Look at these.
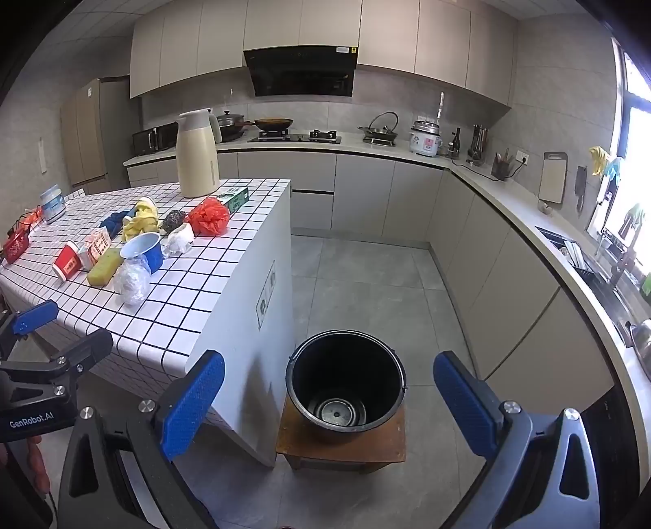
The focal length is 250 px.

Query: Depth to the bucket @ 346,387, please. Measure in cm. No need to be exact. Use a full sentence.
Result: The bucket @ 346,387 has a depth from the camera of 65 cm.
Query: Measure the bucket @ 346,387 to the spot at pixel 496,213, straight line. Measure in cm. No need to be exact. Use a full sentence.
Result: The distance of the bucket @ 346,387 from the spot at pixel 496,213 is about 111 cm.
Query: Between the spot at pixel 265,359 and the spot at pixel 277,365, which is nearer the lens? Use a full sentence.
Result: In the depth comparison of the spot at pixel 277,365 and the spot at pixel 265,359, the closer one is the spot at pixel 265,359.
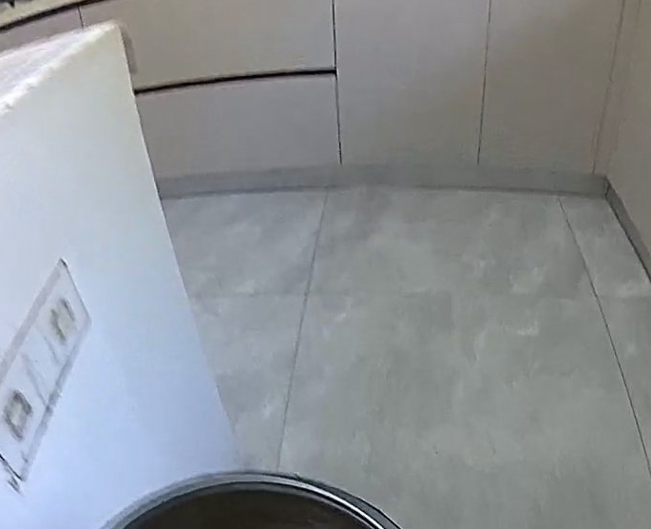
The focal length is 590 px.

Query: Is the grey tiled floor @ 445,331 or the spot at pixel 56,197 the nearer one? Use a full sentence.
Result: From the camera's viewpoint, the closer of the grey tiled floor @ 445,331 and the spot at pixel 56,197 is the spot at pixel 56,197.
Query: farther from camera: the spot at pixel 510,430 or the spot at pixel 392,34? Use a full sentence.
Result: Comparing the spot at pixel 392,34 and the spot at pixel 510,430, the more distant object is the spot at pixel 392,34.
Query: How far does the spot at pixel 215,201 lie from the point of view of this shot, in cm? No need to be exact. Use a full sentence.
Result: The spot at pixel 215,201 has a depth from the camera of 193 cm.
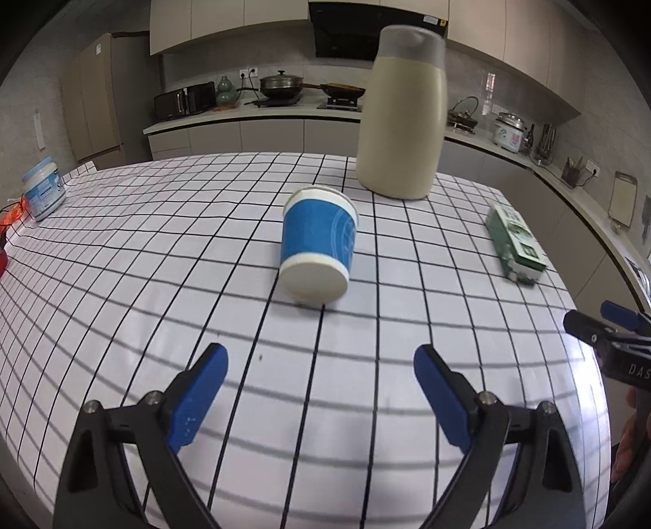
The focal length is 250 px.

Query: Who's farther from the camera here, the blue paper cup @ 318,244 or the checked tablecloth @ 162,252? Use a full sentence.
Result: When the blue paper cup @ 318,244 and the checked tablecloth @ 162,252 are compared by camera distance, the farther is the checked tablecloth.
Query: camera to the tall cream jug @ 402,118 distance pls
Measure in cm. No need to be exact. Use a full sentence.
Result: The tall cream jug @ 402,118 has a depth from the camera of 26 cm.
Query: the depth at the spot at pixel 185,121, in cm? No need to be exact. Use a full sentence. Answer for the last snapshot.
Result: The distance between the lens and the spot at pixel 185,121 is 132 cm.
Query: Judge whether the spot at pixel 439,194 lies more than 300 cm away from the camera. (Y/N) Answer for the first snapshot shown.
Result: N
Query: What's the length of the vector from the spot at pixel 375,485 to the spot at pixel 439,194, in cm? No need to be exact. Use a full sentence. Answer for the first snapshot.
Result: The spot at pixel 439,194 lies at a distance from the spot at pixel 375,485 of about 192 cm.
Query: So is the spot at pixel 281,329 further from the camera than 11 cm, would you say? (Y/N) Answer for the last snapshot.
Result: Y
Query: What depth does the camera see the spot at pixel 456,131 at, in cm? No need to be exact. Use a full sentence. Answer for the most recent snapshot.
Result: The scene depth at the spot at pixel 456,131 is 125 cm.
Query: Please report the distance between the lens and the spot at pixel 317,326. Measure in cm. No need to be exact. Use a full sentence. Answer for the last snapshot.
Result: In camera coordinates, the spot at pixel 317,326 has a depth of 19 cm.
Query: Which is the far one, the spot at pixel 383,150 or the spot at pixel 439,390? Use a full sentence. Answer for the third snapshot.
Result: Of the spot at pixel 383,150 and the spot at pixel 439,390, the one farther from the camera is the spot at pixel 383,150.
